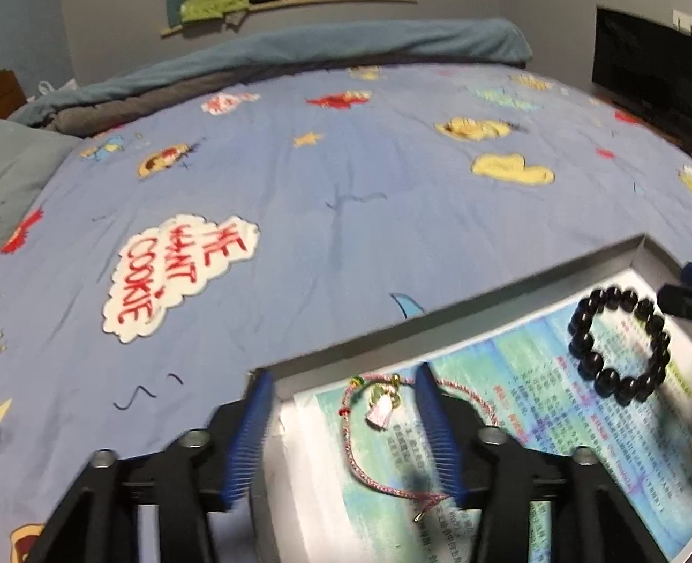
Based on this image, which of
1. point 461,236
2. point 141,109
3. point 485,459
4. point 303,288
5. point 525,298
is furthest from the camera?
point 141,109

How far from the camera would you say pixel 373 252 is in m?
0.24

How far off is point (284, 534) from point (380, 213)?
9.65 inches

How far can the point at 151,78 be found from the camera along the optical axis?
0.73 meters

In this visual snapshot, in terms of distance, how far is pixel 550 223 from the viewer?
250 mm

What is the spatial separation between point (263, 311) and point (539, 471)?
0.610 feet

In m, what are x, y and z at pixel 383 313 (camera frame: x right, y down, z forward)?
(0.024, 0.020, 0.204)

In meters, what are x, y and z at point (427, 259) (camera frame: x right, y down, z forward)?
(0.059, -0.016, 0.233)

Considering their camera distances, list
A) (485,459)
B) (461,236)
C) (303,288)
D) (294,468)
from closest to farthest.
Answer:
(485,459), (294,468), (303,288), (461,236)

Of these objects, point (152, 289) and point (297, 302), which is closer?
point (297, 302)

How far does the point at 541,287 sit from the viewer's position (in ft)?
0.56

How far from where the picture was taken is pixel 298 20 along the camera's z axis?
1545mm

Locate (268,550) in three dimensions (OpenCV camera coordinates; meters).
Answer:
(-0.029, 0.100, 0.091)

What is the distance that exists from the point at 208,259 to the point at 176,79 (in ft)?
2.76

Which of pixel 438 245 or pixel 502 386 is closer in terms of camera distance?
pixel 502 386

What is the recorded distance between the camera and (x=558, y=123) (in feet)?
1.46

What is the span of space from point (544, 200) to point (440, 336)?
21.1 centimetres

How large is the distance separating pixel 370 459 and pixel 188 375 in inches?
4.72

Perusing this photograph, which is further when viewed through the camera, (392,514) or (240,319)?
(240,319)

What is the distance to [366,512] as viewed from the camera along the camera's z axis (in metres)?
0.12

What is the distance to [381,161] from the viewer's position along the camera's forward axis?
354mm

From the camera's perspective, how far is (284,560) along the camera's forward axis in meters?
0.09

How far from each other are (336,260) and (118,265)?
0.22 m
